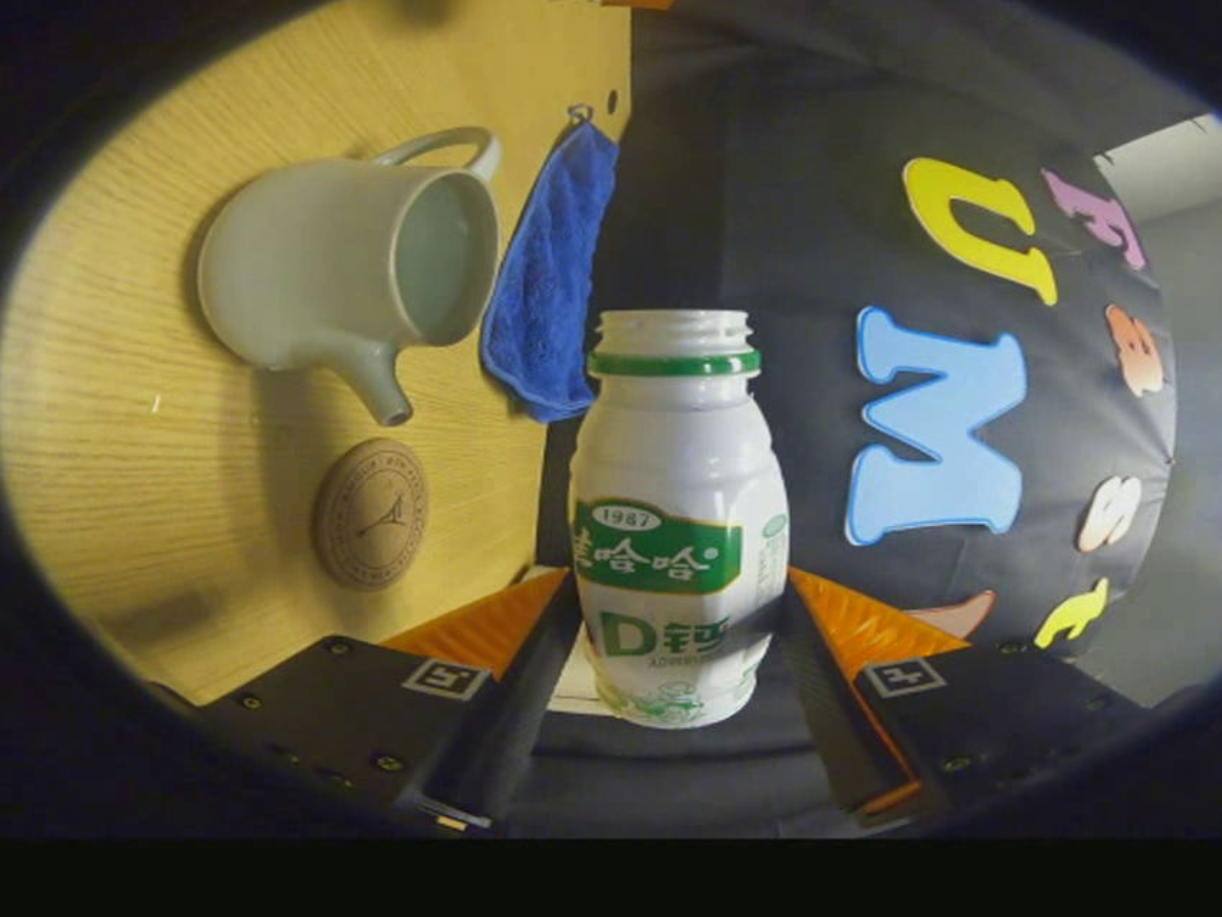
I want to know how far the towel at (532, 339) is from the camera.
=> 37.4 cm.
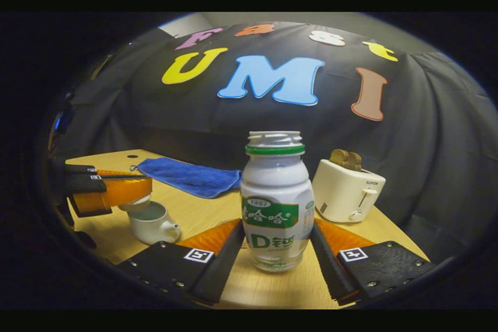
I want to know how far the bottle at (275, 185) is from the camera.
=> 10.0 cm.
